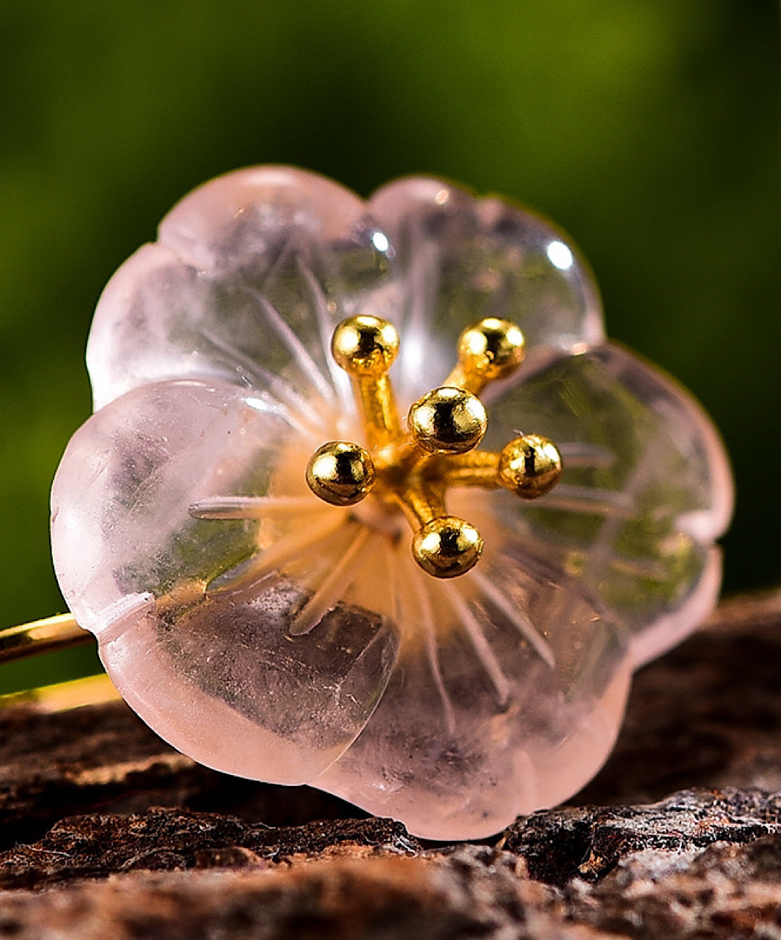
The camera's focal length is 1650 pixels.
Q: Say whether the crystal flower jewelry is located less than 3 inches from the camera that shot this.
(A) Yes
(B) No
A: A
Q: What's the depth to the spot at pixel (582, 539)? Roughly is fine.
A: 2 inches
